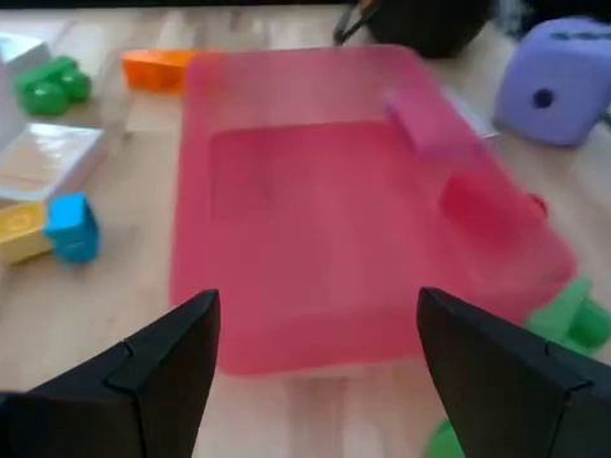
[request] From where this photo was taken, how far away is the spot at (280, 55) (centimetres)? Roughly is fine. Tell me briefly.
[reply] The distance from the camera to the spot at (280, 55) is 34 centimetres.
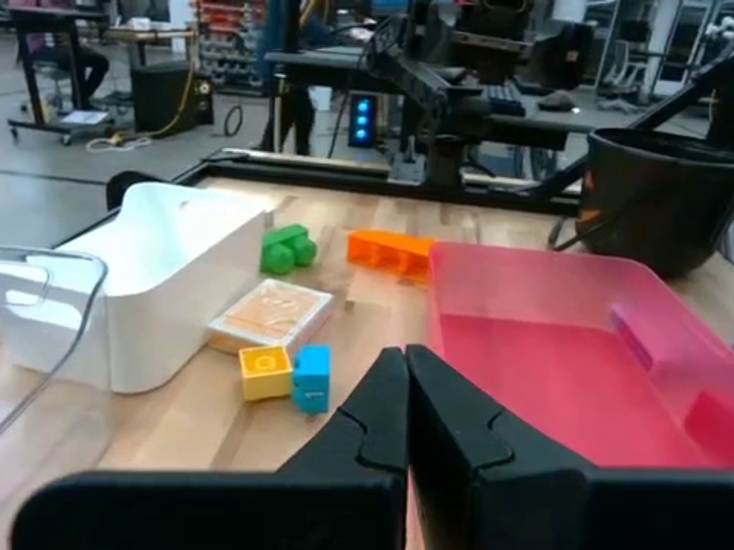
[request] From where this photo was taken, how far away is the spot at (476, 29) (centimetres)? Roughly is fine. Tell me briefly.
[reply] The distance from the camera to the spot at (476, 29) is 51 centimetres.
